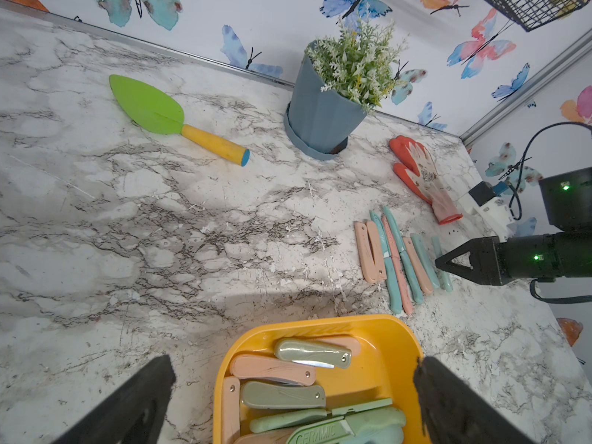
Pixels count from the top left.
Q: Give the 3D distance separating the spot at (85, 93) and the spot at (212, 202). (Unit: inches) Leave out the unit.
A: 8.5
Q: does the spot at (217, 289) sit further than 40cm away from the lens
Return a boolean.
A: False
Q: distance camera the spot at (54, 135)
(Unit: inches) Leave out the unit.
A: 11.5
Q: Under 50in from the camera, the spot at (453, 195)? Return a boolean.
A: True
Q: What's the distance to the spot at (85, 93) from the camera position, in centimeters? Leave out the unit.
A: 33.0
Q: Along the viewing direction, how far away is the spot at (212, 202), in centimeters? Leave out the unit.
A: 34.3
